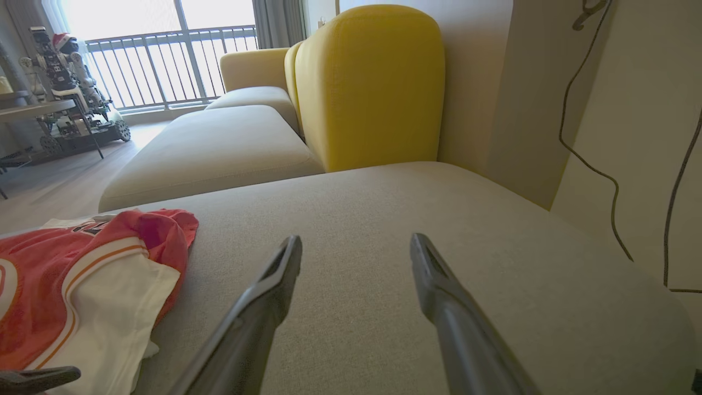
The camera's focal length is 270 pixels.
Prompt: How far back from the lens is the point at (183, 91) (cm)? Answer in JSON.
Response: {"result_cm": 302.8}

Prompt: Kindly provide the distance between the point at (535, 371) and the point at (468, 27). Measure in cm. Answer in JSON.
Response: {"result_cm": 56.7}

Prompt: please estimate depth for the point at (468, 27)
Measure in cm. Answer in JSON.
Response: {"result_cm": 51.8}

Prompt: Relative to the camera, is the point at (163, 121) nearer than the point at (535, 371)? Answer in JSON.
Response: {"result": false}

